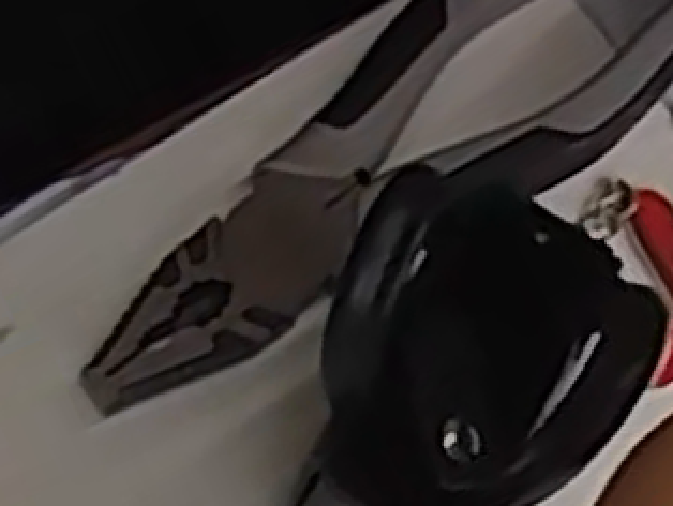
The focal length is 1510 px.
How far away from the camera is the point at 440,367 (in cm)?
25.8

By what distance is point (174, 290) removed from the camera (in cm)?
32.6

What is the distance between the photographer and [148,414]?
330 mm

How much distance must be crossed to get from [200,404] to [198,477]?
0.053ft

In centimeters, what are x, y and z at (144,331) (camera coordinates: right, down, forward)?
(-4.1, 1.7, 32.1)

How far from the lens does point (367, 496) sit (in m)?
0.261

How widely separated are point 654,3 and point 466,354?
150 millimetres

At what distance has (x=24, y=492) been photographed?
12.64 inches

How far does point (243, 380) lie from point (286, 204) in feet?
0.131

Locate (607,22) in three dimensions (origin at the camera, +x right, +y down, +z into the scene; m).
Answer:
(0.066, -0.057, 0.378)

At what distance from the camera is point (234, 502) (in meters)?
0.325

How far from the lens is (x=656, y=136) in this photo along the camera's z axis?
0.369 metres

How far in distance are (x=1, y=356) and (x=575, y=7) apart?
0.165m

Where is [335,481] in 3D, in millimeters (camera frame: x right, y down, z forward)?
(0, 40, 265)

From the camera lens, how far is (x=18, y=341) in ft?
1.090

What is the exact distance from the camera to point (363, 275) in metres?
0.250

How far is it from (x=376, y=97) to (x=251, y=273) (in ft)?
0.169

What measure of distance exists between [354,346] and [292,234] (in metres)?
0.082
